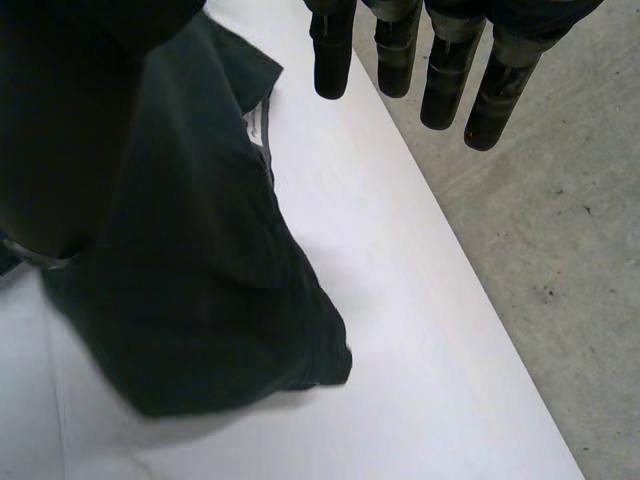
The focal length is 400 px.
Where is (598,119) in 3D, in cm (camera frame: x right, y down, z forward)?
(35.6, -14.8, 49.3)

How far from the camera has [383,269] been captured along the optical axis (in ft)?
1.344

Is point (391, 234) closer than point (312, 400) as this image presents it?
No

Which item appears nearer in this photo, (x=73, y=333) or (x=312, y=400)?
(x=73, y=333)

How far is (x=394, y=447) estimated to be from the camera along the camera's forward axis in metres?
0.292

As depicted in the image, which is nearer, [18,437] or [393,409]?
[18,437]

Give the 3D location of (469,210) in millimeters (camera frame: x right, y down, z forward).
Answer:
(234, -40, 603)

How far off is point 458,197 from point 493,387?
0.953 ft

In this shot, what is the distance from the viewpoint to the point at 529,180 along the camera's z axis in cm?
54.7

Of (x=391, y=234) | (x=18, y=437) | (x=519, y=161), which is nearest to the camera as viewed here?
(x=18, y=437)

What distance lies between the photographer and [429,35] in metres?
0.654

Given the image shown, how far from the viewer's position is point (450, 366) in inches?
15.89

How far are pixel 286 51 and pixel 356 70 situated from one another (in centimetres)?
20.7

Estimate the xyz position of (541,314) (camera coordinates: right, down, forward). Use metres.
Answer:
(0.305, 0.106, 0.531)

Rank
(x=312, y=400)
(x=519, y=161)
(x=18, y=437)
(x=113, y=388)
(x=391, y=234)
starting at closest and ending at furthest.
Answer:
1. (x=18, y=437)
2. (x=113, y=388)
3. (x=312, y=400)
4. (x=391, y=234)
5. (x=519, y=161)

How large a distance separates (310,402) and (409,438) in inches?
4.00

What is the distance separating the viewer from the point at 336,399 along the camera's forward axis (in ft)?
0.915

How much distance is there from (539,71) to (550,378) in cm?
41.9

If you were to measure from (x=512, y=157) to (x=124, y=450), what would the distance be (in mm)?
572

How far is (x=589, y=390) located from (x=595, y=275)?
0.145 metres

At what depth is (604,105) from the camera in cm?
48.9

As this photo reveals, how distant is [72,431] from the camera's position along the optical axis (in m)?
0.171

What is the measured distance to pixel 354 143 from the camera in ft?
1.730
